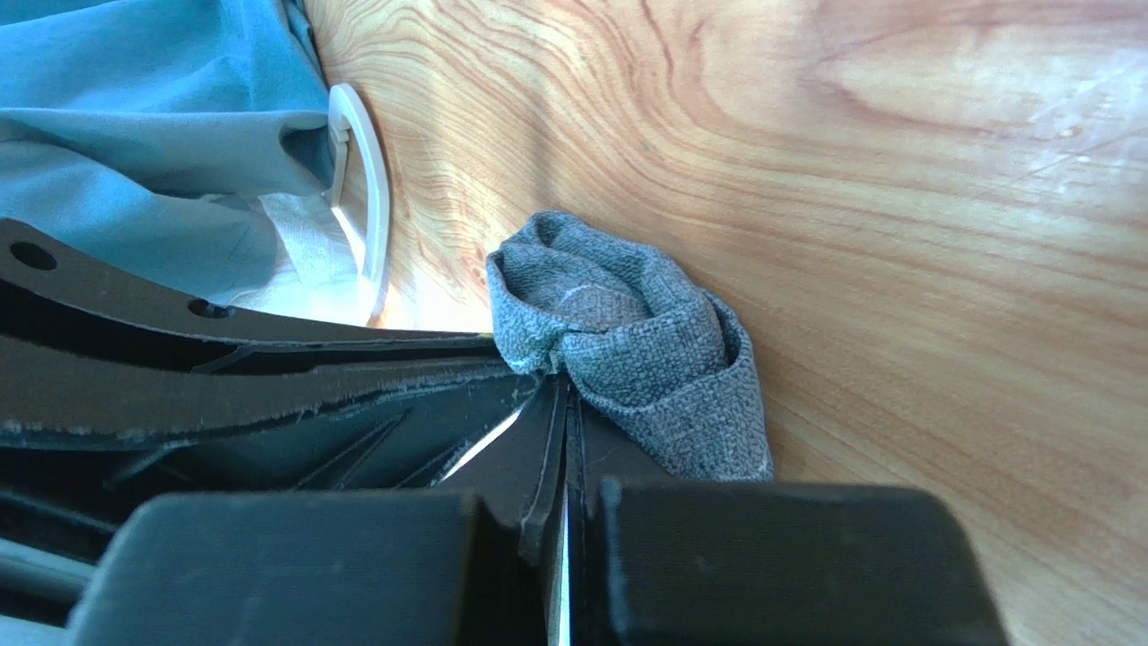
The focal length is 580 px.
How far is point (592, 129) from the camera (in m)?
0.139
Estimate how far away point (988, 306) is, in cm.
7.6
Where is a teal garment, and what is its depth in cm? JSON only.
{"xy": [165, 91], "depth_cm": 38.3}
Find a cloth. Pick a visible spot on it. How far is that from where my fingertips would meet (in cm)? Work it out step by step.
Where the fingertips would meet: pixel (564, 387), depth ≈ 14.9 cm
Cloth: pixel (604, 315), depth ≈ 11.9 cm
Forward = object depth - fingertip depth = 11.9 - 14.9 = -3.0 cm
Right of the fingertips ≈ 0.8 cm
Down from the fingertips ≈ -1.8 cm
Total distance = √(forward² + right² + down²) = √((-3.0)² + 0.8² + (-1.8)²) = 3.6 cm
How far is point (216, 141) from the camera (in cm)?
30.0
